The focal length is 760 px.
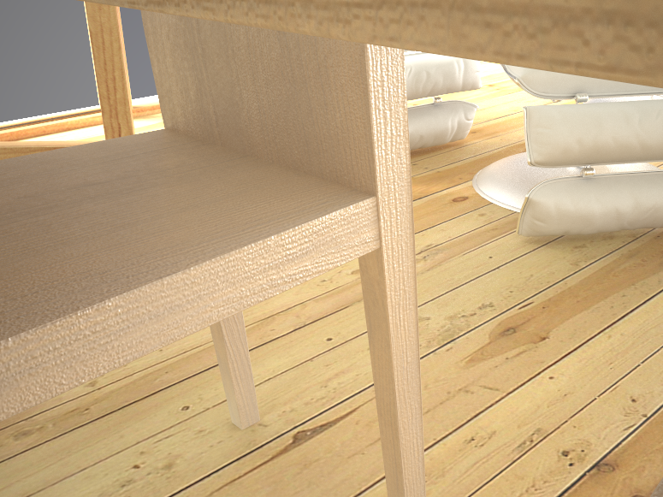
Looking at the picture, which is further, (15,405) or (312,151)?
(312,151)

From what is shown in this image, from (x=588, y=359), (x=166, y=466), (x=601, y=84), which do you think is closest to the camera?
(x=166, y=466)

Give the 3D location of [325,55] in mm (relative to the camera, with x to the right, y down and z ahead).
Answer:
(-5, -161, 628)

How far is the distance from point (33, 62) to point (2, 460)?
54.0 inches

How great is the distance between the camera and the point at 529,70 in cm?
158

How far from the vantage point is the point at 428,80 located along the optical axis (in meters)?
2.14

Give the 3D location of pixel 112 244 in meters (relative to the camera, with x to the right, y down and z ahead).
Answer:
(-0.16, 0.00, 0.57)

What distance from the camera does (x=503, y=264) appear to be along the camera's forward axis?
155 cm

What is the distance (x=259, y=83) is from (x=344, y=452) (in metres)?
0.53

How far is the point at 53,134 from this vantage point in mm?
2165

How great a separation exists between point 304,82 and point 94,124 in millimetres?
1628

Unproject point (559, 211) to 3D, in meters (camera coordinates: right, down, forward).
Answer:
(0.48, -0.08, 1.57)

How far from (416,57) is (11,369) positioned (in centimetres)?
185

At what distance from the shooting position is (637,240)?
1636 mm

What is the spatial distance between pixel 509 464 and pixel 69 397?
65 centimetres

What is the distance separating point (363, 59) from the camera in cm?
60

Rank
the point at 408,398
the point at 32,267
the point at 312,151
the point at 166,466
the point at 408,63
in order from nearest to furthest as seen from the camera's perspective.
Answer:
the point at 32,267 → the point at 312,151 → the point at 408,398 → the point at 166,466 → the point at 408,63

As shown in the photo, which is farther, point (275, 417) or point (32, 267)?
point (275, 417)

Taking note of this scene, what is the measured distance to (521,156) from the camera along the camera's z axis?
2072 millimetres

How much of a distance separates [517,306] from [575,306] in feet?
0.34

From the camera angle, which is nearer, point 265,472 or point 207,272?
point 207,272

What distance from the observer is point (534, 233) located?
5.31 ft

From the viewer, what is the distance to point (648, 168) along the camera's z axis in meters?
1.94
